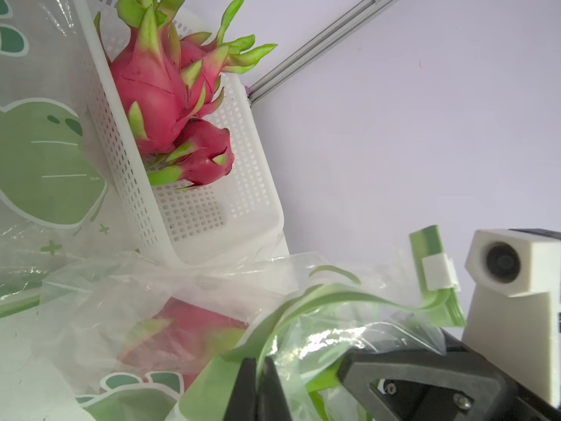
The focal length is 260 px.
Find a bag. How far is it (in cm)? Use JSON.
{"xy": [9, 203], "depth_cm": 18.6}
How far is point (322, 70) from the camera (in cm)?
65.6
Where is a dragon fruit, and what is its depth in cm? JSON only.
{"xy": [203, 158], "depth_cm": 36.9}
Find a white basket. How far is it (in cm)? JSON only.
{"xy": [216, 224], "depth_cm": 47.5}
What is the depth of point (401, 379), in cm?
13.7
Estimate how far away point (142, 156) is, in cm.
34.1
